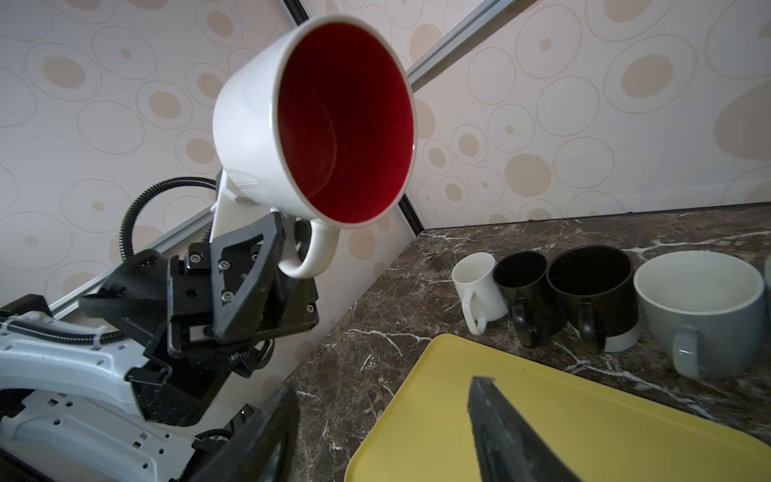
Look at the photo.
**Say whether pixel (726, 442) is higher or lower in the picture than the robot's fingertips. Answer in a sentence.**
Pixel (726, 442) is lower in the picture.

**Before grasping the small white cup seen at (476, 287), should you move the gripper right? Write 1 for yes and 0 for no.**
1

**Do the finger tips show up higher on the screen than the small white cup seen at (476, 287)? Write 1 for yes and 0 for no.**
0.

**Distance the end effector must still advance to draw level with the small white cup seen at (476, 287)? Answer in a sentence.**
In the pointing direction, the distance still to close between the jaws and the small white cup seen at (476, 287) is 0.306 m.

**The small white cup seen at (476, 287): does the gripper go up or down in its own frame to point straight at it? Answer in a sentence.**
For pointing at the small white cup seen at (476, 287), the required vertical shift in the tool frame is down.

